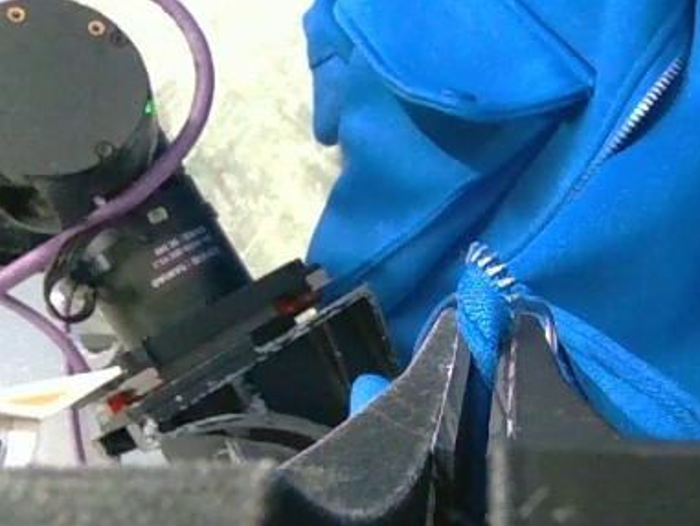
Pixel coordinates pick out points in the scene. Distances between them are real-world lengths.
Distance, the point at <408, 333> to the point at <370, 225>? Straight line: 0.054 metres.
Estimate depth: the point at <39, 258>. Looks like 0.320 metres.
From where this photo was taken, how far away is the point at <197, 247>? Estimated at 0.333 metres.
